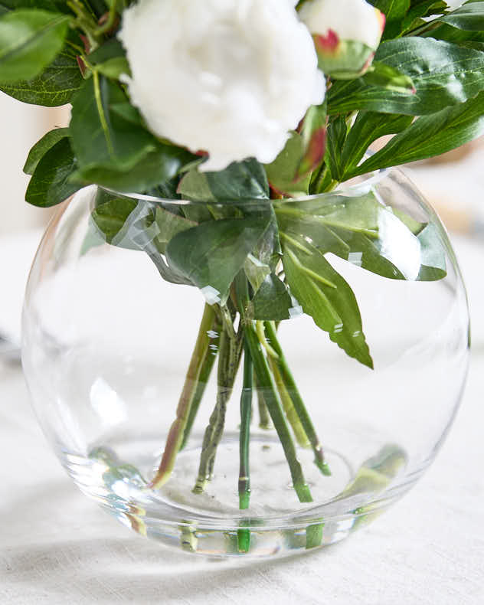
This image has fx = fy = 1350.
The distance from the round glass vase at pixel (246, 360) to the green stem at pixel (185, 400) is 3.3 cm.
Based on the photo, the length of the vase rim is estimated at 13.1 cm.
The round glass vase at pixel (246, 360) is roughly 20.2 cm across.
